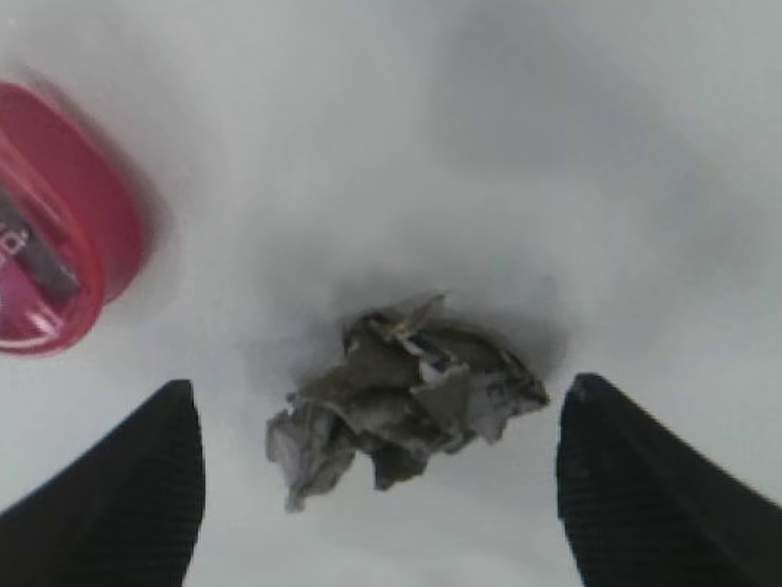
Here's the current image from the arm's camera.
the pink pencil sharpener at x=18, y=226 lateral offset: 5.5cm left
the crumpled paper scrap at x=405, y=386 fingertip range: 0.5cm
